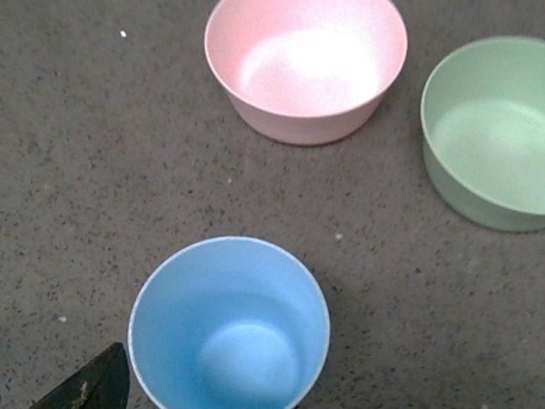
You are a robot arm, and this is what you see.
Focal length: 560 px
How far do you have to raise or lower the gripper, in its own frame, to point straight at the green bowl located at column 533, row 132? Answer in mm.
down: 50 millimetres
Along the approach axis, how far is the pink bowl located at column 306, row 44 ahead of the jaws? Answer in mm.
~318 millimetres
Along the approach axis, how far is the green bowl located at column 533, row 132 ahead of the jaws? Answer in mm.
~259 millimetres
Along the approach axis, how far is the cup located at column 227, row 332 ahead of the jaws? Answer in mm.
~150 millimetres
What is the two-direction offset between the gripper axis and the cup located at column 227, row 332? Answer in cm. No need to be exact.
left: 5 centimetres; down: 12 centimetres
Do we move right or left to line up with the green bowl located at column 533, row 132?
right
